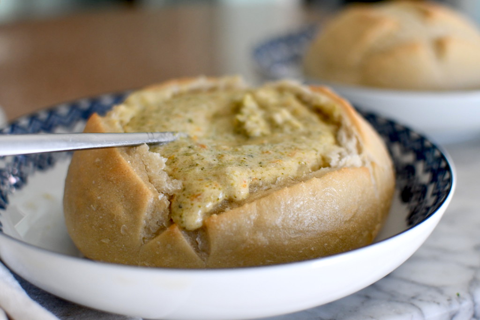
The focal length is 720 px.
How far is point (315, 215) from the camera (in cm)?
28.0
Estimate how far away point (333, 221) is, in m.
0.285
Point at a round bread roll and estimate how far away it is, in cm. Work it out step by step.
Pixel: (229, 177)
Opposite edges: (66, 189), (390, 165)
Apparent span = √((390 - 66)² + (189 - 165)²) = 325 px
True span ≈ 13.0 cm
Depth = focal length · true span / apparent span = 720 · 13.0 / 325 = 28.8 cm
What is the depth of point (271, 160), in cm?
29.1
